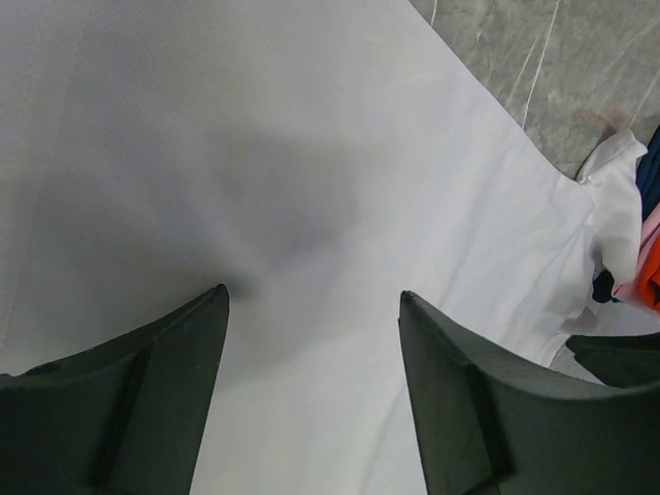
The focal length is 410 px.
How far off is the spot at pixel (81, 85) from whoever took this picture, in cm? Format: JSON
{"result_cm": 10.1}
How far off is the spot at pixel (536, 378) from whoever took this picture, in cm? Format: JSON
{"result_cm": 7.1}
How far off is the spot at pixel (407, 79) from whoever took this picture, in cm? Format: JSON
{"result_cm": 16.8}
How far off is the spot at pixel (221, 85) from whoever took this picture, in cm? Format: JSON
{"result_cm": 12.2}
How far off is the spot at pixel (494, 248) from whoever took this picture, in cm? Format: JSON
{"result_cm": 28.1}
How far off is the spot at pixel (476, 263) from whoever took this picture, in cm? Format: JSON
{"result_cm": 27.4}
